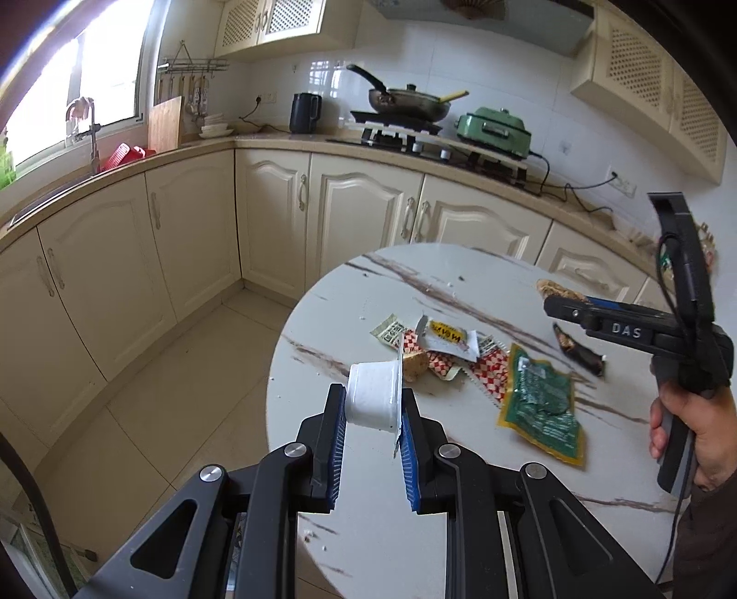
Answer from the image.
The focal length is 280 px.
Query: Tell me the distance from the viewpoint to the smooth white plastic cup at x=373, y=399.
(A) 13 mm (B) 116 mm (C) 55 mm (D) 26 mm
Result: (B) 116 mm
Query: Tell me the distance from the viewpoint to the surface at x=312, y=475.
(A) 38 mm (B) 73 mm
Result: (B) 73 mm
Query: Tell me the distance from the viewpoint to the surface at x=511, y=123.
(A) 462 mm (B) 697 mm
Result: (B) 697 mm
Query: Tell me the distance from the viewpoint to the surface at x=321, y=473.
(A) 204 mm (B) 122 mm (C) 74 mm
Result: (C) 74 mm
Query: Tell me the distance from the viewpoint to the surface at x=265, y=218.
(A) 5892 mm (B) 3404 mm (C) 1136 mm (D) 1966 mm
Result: (C) 1136 mm
